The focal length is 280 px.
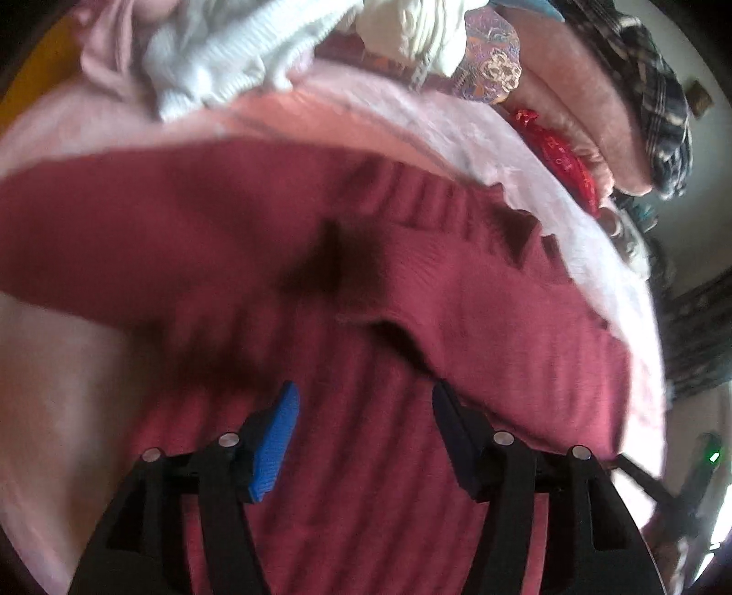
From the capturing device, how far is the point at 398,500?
0.13 meters

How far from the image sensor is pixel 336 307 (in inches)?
6.02

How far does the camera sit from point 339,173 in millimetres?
190

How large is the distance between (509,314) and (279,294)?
0.17m

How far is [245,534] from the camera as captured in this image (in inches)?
1.63

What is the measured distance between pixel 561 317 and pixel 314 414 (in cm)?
24.1

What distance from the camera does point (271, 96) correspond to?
225 mm

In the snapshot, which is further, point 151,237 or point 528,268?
point 528,268

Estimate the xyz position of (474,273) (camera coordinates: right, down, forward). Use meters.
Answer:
(0.082, -0.028, 0.200)

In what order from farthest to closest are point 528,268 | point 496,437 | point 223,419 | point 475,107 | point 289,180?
point 475,107 → point 528,268 → point 289,180 → point 223,419 → point 496,437

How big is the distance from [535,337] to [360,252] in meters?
0.16

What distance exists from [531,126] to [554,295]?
476 millimetres

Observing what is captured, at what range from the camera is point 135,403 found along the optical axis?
106 mm

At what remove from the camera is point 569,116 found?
0.41 m

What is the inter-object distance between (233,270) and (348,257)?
6.6cm

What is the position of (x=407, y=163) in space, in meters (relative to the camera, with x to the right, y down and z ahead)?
(0.037, -0.128, 0.219)

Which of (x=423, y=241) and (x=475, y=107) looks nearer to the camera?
(x=423, y=241)

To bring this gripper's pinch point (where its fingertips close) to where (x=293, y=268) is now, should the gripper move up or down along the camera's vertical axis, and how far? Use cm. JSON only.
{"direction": "up", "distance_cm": 5.9}

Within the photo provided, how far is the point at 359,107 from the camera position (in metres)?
0.26

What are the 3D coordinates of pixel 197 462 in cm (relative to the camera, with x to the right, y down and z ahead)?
(-4.8, 4.4, 6.2)

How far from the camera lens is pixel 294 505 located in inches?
4.42

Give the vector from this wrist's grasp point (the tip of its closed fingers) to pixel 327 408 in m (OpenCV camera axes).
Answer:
(-0.018, 0.014, 0.004)

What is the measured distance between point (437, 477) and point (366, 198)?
7.39 inches

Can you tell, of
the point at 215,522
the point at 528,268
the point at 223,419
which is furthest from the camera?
the point at 528,268

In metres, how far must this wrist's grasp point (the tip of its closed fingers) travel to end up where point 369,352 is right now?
0.03

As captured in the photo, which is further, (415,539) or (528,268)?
(528,268)

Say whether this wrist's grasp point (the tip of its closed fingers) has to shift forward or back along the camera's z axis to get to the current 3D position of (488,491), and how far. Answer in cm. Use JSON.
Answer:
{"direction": "back", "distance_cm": 6.9}
